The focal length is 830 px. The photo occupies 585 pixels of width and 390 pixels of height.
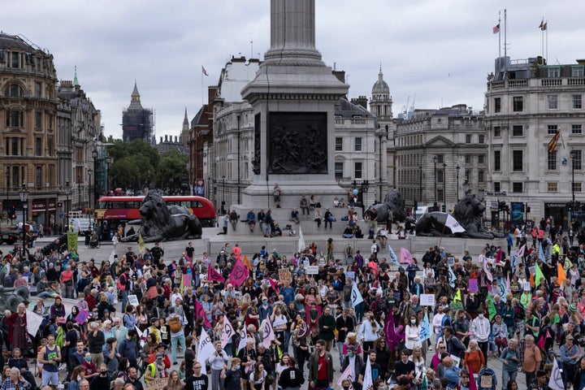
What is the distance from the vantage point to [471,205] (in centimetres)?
3772

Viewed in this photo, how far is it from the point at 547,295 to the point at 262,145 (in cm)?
1946

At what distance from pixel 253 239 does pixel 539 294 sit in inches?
721

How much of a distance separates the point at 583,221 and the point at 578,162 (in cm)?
644

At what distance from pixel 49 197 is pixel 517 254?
48568mm

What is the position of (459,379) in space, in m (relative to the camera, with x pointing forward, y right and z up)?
(14.00, 2.82, -3.11)

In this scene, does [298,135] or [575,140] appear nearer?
[298,135]

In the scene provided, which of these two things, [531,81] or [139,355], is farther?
[531,81]

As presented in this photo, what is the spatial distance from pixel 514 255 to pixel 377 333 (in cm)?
1705

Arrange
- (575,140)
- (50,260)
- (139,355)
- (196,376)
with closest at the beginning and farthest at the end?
1. (196,376)
2. (139,355)
3. (50,260)
4. (575,140)

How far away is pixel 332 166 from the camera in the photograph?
133 ft

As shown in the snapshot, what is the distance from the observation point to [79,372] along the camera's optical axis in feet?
43.4

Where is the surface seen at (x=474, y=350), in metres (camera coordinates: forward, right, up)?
(14.74, 3.25, -2.77)

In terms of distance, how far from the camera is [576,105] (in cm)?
6488

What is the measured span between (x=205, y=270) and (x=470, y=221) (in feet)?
50.8

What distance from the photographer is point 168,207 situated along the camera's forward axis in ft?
130

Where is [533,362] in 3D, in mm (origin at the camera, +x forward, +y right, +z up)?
(15344, 4463, -3109)

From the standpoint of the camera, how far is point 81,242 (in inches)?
1800

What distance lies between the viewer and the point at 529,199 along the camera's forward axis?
65.7 metres

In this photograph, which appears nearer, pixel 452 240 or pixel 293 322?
pixel 293 322

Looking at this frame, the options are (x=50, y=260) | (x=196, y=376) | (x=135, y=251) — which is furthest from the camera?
(x=135, y=251)

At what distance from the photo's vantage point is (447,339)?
15773 millimetres

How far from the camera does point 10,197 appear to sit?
2591 inches
